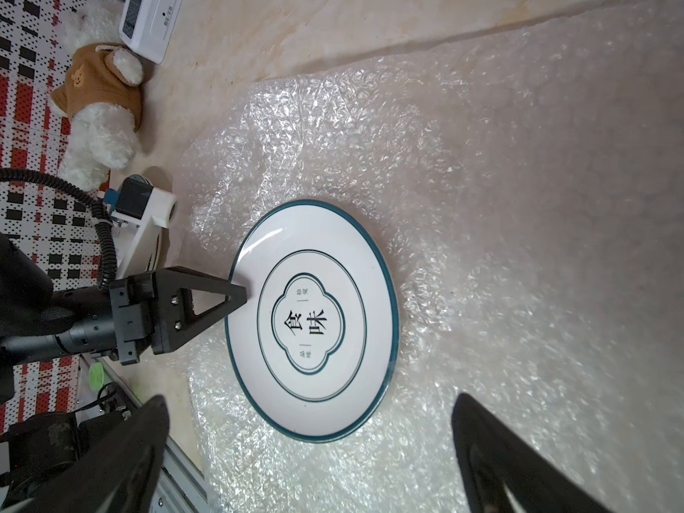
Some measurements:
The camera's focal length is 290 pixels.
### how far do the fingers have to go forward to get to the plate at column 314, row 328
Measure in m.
0.129 metres

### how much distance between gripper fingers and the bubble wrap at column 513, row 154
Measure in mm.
177 millimetres

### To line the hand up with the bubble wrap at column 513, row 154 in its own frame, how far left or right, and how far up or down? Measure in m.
0.122 metres right, 0.061 metres up

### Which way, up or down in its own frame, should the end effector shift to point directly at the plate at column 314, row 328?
down

